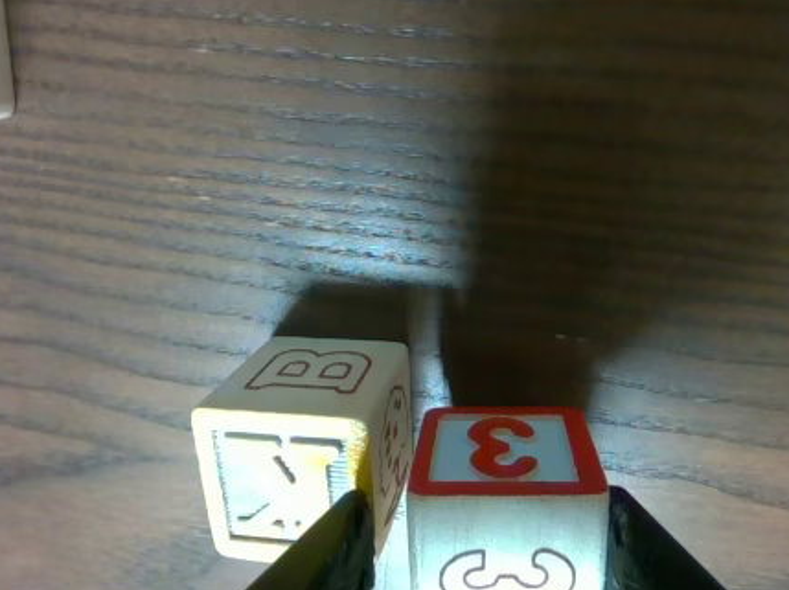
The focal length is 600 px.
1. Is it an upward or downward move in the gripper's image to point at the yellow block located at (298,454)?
In the wrist camera frame, the gripper points at the yellow block located at (298,454) by going up.
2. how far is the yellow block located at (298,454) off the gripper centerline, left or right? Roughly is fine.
Compared with the fingertips, the yellow block located at (298,454) sits off to the side by 1 inch to the left.
